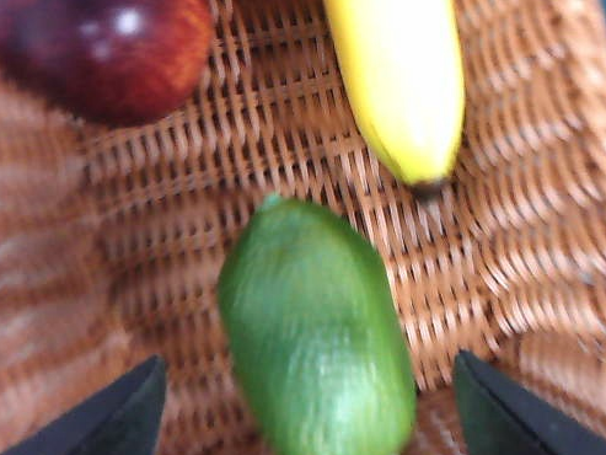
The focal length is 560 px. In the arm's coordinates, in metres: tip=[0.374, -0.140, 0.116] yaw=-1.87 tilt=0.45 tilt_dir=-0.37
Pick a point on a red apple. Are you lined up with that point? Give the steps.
Red apple: at (96, 22)
Going straight down, the gripper lands at: (312, 354)
Offset right in the image ≈ -0.056 m
Offset up in the image ≈ 0.089 m
Image right, in the arm's axes = (cos(yaw), sin(yaw)) = (cos(-1.87), sin(-1.87)) = (-0.295, -0.956)
Image up, in the arm's axes = (-sin(yaw), cos(yaw)) = (0.956, -0.295)
Move = offset right × image right + offset up × image up = -0.056 × (-0.295, -0.956) + 0.089 × (0.956, -0.295) = (0.102, 0.027) m
Goal = tip + move = (0.374, -0.140) + (0.102, 0.027) = (0.476, -0.113) m
Distance to move = √(0.102² + 0.027²) = 0.106 m
Lined up (within 0.02 m)? 0.106 ≥ 0.02, so no
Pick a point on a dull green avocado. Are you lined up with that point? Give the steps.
Dull green avocado: at (322, 369)
Going straight down, the gripper lands at: (312, 354)
Offset right in the image ≈ 0.003 m
Offset up in the image ≈ -0.004 m
Image right, in the arm's axes = (cos(yaw), sin(yaw)) = (cos(-1.87), sin(-1.87)) = (-0.295, -0.956)
Image up, in the arm's axes = (-sin(yaw), cos(yaw)) = (0.956, -0.295)
Move = offset right × image right + offset up × image up = 0.003 × (-0.295, -0.956) + (-0.004) × (0.956, -0.295) = (-0.005, -0.002) m
Goal = tip + move = (0.374, -0.140) + (-0.005, -0.002) = (0.369, -0.142) m
Distance to move = √((-0.005)² + (-0.002)²) = 0.005 m
Lined up (within 0.02 m)? 0.005 < 0.02, so yes
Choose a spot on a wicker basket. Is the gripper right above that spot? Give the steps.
Wicker basket: at (71, 241)
Going straight down, the gripper lands at: (312, 354)
Offset right in the image ≈ -0.079 m
Offset up in the image ≈ 0.034 m
Image right, in the arm's axes = (cos(yaw), sin(yaw)) = (cos(-1.87), sin(-1.87)) = (-0.295, -0.956)
Image up, in the arm's axes = (-sin(yaw), cos(yaw)) = (0.956, -0.295)
Move = offset right × image right + offset up × image up = -0.079 × (-0.295, -0.956) + 0.034 × (0.956, -0.295) = (0.056, 0.065) m
Goal = tip + move = (0.374, -0.140) + (0.056, 0.065) = (0.430, -0.075) m
Distance to move = √(0.056² + 0.065²) = 0.086 m
Lined up (within 0.02 m)? 0.086 ≥ 0.02, so no
